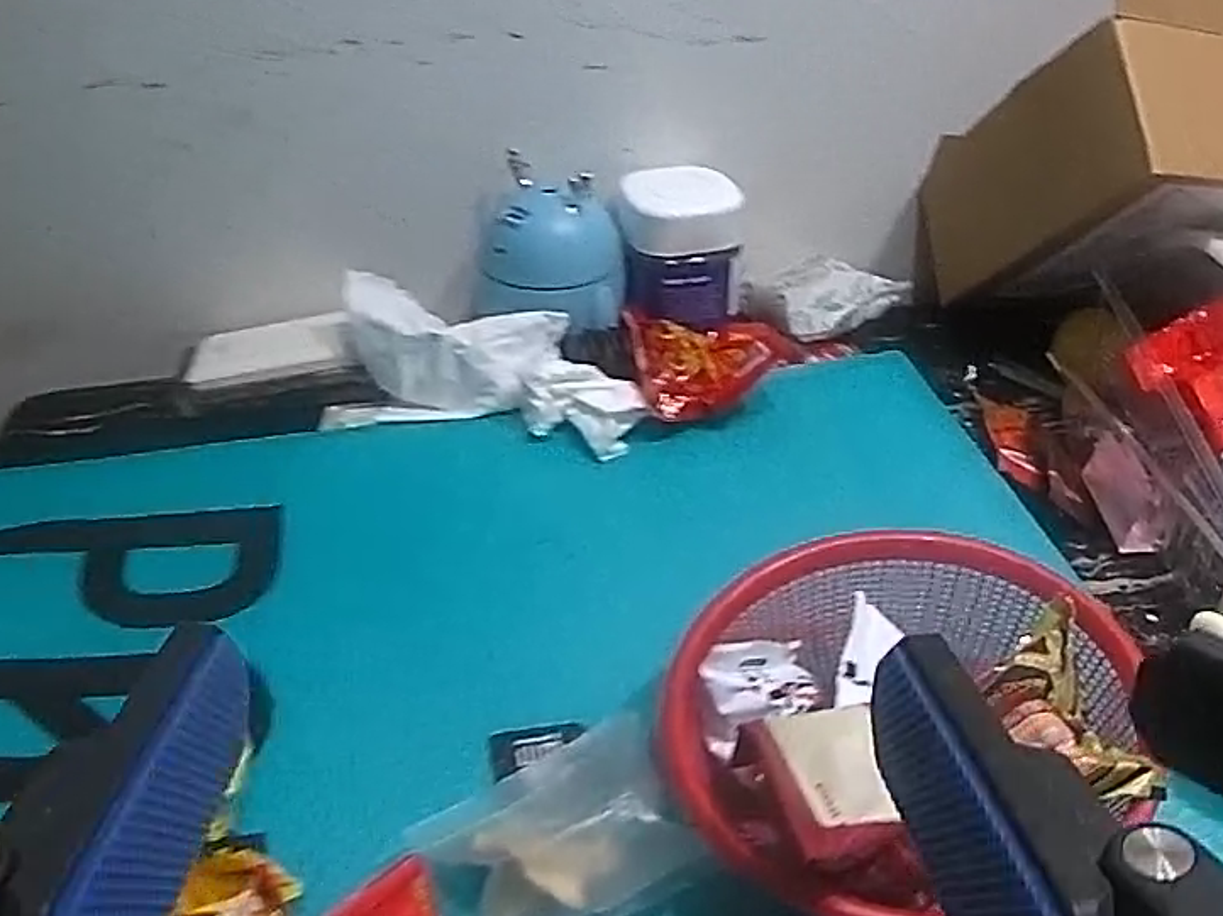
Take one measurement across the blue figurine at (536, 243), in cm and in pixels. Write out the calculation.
Physical span ≈ 8.2 cm
Edge pixels: (481, 231), (623, 263)
Span in the image = √((623 - 481)² + (263 - 231)²) = 146 px
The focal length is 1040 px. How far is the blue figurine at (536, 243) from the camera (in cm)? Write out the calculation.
Distance from the camera = focal length · physical span / span in the image = 1040 · 8.2 / 146 = 58.4 cm
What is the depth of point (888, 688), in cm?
11.1
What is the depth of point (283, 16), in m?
0.55
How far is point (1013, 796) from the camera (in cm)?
8.1
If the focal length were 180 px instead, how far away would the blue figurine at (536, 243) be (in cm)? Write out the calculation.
Distance from the camera = focal length · physical span / span in the image = 180 · 8.2 / 146 = 10.1 cm
